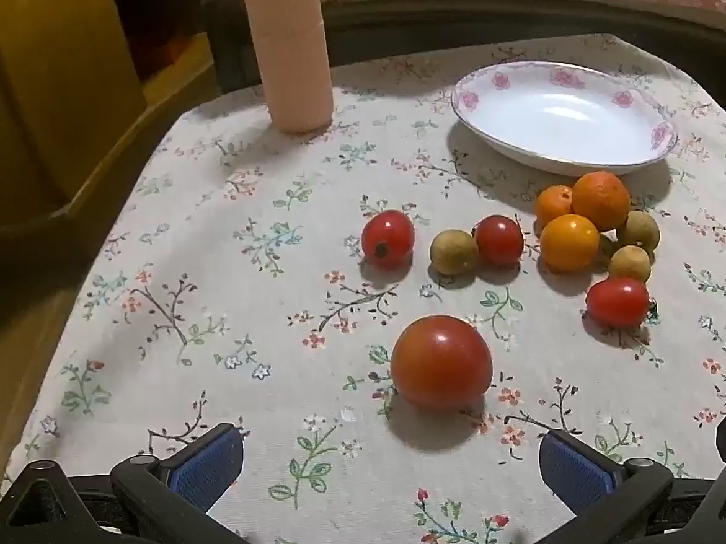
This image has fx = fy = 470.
- If you measured from the camera, would the empty white plate or the big red tomato be closer?
- The big red tomato
- Would a ruler show the big red tomato as wider than 8 centimetres? Yes or no?
- No
- Please tell me the depth of the tall ribbed pink cylinder as seen from the camera. Use centimeters.
- 30.0 centimetres
